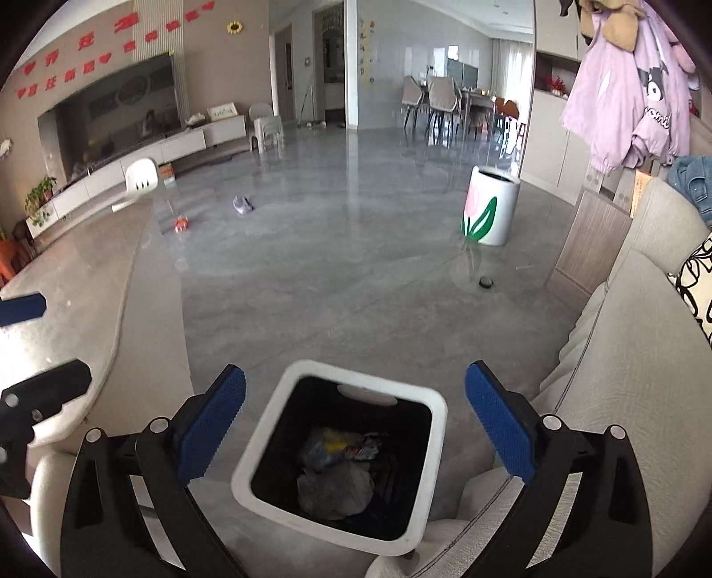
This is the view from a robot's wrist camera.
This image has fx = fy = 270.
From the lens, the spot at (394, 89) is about 3.10 meters away.
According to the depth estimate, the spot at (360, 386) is 0.32 meters from the camera.
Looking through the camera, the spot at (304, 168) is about 1.87 meters away.
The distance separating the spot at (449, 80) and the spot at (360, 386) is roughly 3.51 meters.
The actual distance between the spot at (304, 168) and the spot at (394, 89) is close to 2.52 meters.
